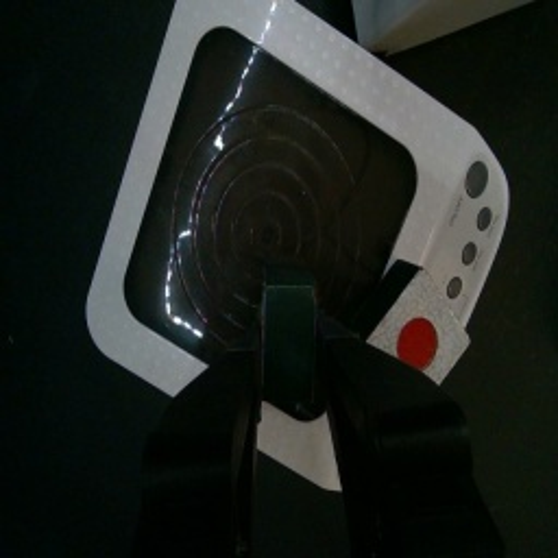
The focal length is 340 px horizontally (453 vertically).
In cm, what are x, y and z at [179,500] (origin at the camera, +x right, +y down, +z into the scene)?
(-2.0, 3.4, 6.9)

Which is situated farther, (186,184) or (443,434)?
(186,184)

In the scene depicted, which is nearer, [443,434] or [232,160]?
[443,434]

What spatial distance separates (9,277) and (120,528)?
11.6 centimetres

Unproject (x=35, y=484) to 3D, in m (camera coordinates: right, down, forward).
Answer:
(-0.133, 0.083, 0.185)

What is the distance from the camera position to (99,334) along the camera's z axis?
0.166 meters

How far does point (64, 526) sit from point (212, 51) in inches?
8.02

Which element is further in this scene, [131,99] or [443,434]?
[131,99]

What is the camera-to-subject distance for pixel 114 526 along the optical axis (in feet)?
0.617

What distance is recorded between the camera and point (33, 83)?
0.514 feet

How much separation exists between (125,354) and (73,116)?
0.288 ft

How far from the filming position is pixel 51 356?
174 mm

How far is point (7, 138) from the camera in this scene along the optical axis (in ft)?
0.525

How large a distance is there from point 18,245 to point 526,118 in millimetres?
251

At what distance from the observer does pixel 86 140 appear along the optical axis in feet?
0.523

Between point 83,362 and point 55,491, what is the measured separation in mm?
60

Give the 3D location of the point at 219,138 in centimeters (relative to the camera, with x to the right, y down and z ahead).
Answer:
(-2.8, -4.9, 15.7)

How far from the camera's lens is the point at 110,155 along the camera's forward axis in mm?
160

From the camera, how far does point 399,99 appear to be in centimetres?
15.1

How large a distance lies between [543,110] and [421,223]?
0.072 meters

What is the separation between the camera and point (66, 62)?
6.11 inches
